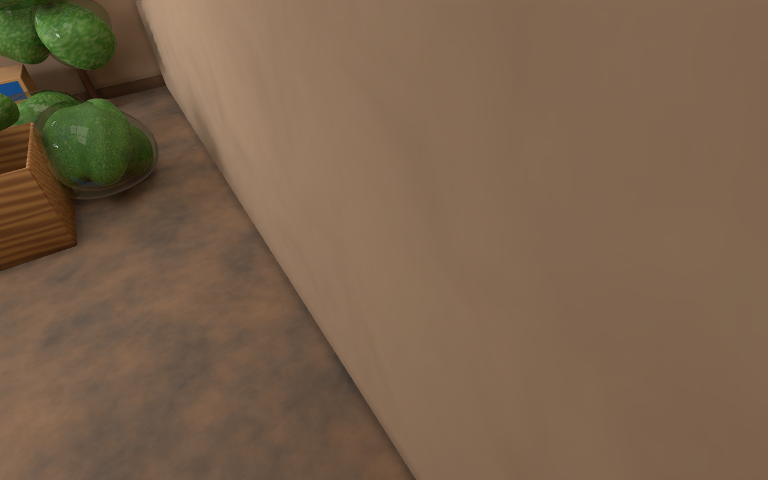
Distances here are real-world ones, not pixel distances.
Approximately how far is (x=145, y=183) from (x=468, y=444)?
2449mm

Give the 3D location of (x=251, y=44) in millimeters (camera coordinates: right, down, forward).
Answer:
(-306, -451, 1055)

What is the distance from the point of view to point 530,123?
1.257 feet

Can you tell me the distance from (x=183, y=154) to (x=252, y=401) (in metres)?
1.948

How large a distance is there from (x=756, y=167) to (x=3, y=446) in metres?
1.883

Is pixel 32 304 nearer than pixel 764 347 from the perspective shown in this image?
No

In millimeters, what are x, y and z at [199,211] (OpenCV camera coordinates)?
(-939, -145, 2328)

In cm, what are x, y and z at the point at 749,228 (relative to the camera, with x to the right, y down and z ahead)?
(21.1, -0.7, 26.4)

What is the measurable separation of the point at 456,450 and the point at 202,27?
146.7 cm

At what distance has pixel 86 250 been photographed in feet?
7.005

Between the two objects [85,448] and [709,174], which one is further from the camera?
[85,448]

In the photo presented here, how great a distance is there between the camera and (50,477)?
1.295 m

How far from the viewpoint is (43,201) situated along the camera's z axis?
2.001 metres

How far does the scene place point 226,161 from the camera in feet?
7.365

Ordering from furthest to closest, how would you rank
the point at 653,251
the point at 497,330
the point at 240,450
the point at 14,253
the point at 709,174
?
the point at 14,253 > the point at 240,450 > the point at 497,330 > the point at 653,251 > the point at 709,174

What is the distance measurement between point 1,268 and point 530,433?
2.408 metres

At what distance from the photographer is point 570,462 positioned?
1.714 feet

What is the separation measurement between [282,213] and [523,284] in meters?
1.118

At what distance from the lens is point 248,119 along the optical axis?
140.1 cm

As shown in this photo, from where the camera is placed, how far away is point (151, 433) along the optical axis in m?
1.379

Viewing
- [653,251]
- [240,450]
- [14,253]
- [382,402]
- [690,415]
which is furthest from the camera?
[14,253]

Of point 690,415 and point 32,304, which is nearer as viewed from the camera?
point 690,415

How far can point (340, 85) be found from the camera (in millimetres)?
698
